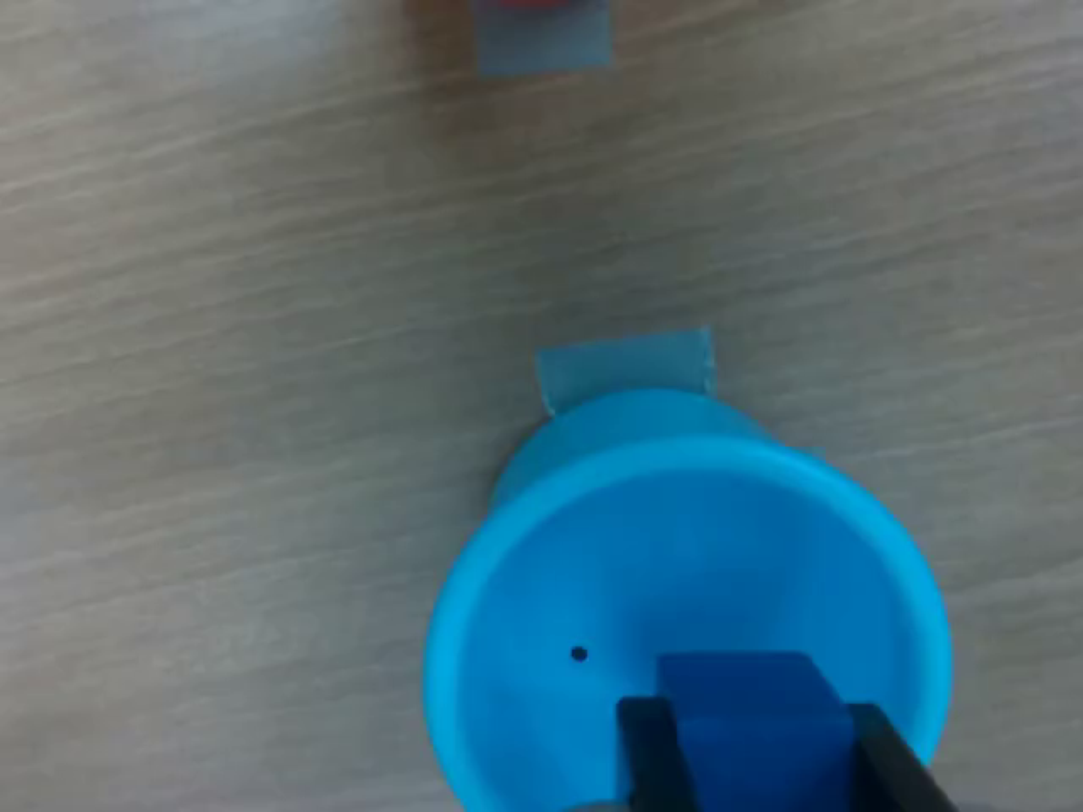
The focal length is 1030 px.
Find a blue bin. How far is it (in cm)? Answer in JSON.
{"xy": [655, 528], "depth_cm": 26.1}
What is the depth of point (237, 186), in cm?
24.6
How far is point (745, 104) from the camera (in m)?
0.24
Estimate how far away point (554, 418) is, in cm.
25.9
